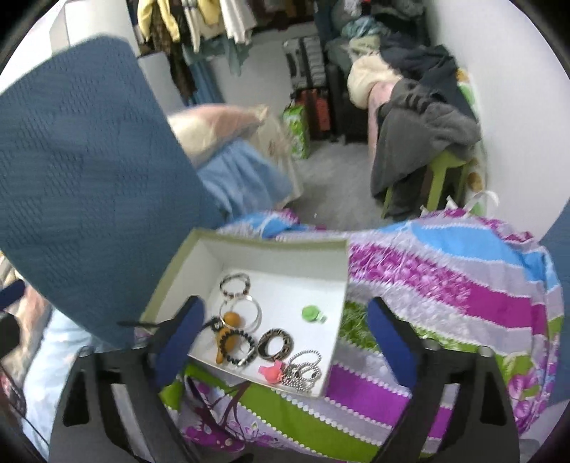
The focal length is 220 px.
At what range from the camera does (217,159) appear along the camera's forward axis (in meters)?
0.48

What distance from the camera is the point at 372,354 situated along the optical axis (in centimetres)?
24.3

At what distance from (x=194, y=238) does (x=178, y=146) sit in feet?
0.56

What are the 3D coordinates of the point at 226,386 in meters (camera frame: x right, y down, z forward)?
(-0.082, 0.213, 0.253)

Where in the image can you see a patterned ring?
(275, 344)

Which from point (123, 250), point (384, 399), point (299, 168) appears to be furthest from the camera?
point (299, 168)

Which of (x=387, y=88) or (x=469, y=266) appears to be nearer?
(x=469, y=266)

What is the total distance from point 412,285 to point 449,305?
75mm

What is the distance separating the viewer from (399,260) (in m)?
0.32

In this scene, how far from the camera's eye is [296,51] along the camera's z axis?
1069 millimetres

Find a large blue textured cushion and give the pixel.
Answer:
(82, 150)

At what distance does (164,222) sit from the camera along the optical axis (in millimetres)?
333

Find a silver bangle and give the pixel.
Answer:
(241, 313)

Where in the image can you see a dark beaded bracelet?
[234,283]

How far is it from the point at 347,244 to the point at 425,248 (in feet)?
0.57

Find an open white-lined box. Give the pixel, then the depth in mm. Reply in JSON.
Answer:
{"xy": [285, 297], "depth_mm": 341}

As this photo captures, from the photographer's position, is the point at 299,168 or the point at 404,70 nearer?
the point at 404,70

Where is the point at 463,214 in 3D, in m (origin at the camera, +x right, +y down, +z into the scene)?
(0.361, -0.046, 0.329)

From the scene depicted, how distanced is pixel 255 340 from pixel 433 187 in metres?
0.69

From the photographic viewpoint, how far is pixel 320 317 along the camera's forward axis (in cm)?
29.9

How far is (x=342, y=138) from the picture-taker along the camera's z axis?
1464mm

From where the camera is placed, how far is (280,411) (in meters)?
0.22

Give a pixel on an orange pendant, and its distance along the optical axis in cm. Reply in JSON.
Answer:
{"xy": [231, 341], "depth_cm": 29.1}
